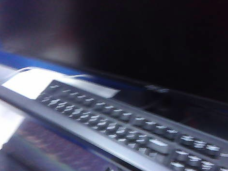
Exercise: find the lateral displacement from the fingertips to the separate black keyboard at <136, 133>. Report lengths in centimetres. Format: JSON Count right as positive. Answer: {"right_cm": 0.8}
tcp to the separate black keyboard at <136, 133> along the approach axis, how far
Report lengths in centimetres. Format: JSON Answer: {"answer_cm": 21.2}
